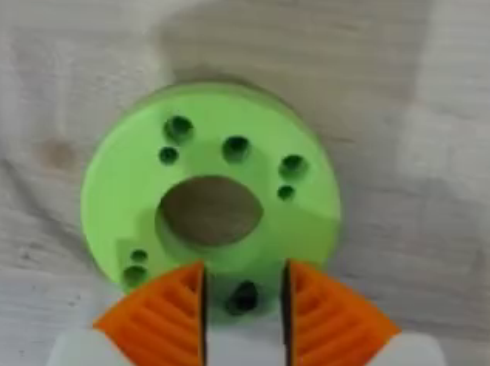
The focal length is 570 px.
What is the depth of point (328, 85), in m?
0.19
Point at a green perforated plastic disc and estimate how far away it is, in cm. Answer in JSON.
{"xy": [209, 132], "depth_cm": 17.7}
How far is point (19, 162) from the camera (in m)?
0.20
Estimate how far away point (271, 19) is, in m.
0.18
